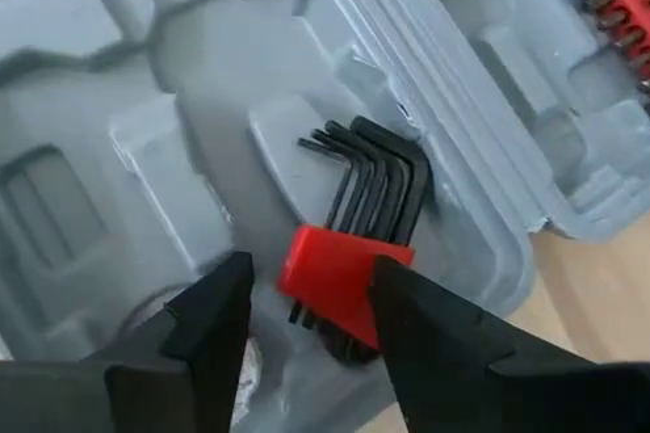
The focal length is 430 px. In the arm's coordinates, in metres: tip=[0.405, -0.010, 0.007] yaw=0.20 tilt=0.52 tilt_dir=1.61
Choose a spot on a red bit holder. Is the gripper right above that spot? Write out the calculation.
Red bit holder: at (636, 5)
Where the gripper would land: (313, 274)
Error right in the image ≈ 0.109 m
Error up in the image ≈ 0.085 m
Image right, in the arm's axes = (cos(yaw), sin(yaw)) = (cos(0.20), sin(0.20)) = (0.980, 0.199)
Image up, in the arm's axes = (-sin(yaw), cos(yaw)) = (-0.199, 0.980)
Move = error right · image right + error up · image up = 0.109 · (0.980, 0.199) + 0.085 · (-0.199, 0.980) = (0.090, 0.105) m
Goal = tip + move = (0.405, -0.010) + (0.090, 0.105) = (0.495, 0.095) m
Length of the move = √(0.090² + 0.105²) = 0.138 m
Lined up (within 0.02 m)? 0.138 ≥ 0.02, so no
